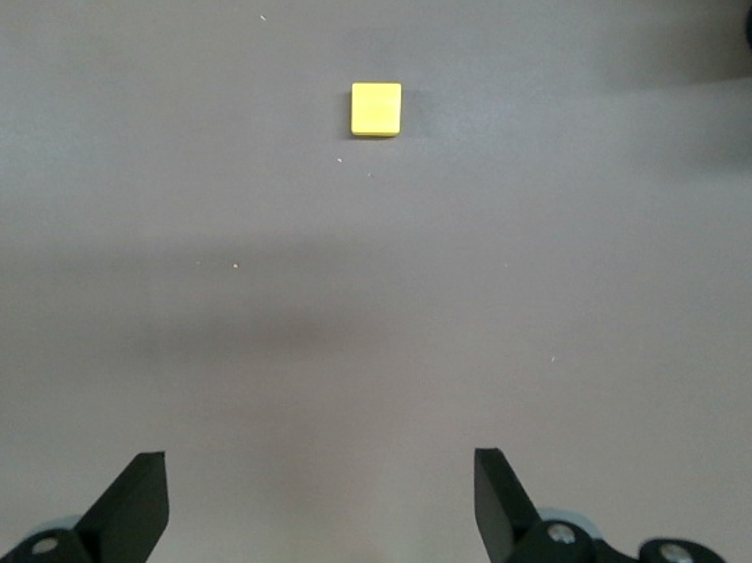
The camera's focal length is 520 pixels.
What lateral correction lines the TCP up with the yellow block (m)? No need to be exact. 0.03 m right.
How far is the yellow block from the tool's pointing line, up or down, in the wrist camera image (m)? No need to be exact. 0.19 m up.
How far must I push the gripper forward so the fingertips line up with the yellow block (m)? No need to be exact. 0.39 m.
